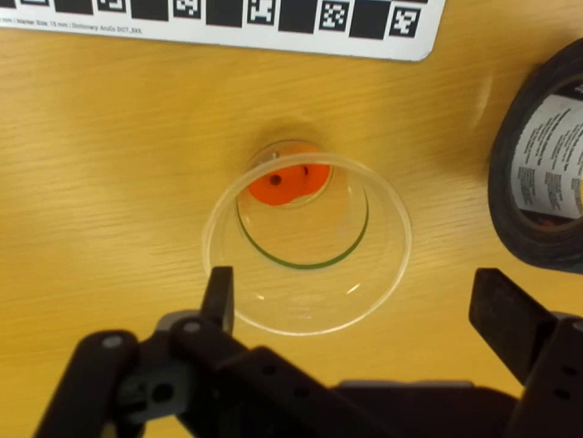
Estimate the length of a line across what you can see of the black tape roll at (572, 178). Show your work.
Real size: about 12.2 cm
Edges: (572, 43), (572, 272)
Apparent size = 272 - 43 = 229 px
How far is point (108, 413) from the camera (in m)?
0.086
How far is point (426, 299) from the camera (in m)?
0.360
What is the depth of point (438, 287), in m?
0.355
